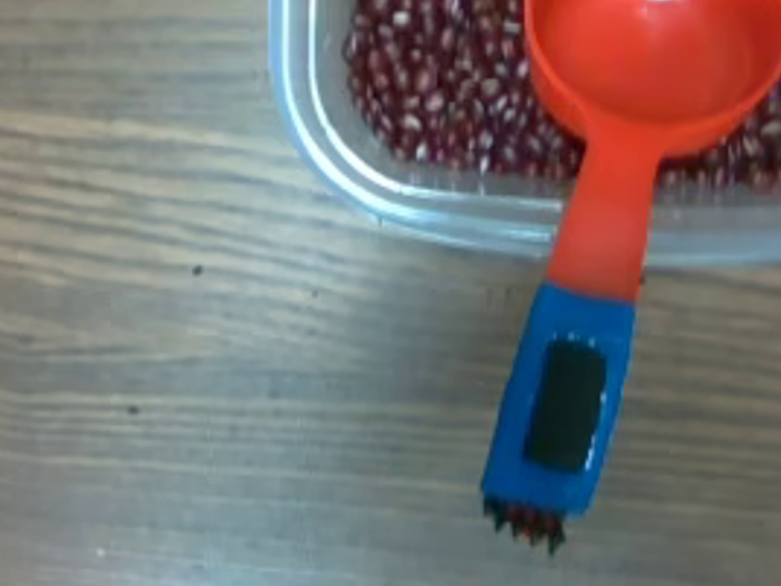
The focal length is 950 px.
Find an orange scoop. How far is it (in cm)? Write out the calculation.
Location: (660, 1)
Opposite edges: (526, 30), (704, 147)
Size in pixels = sqrt((704 - 526)^2 + (147 - 30)^2) = 213 px
True size: about 5.4 cm
Depth = focal length * true size / size in pixels = 950 * 5.4 / 213 = 24.1 cm
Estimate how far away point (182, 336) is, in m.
0.303
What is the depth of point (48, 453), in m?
0.309
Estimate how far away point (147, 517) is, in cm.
30.6
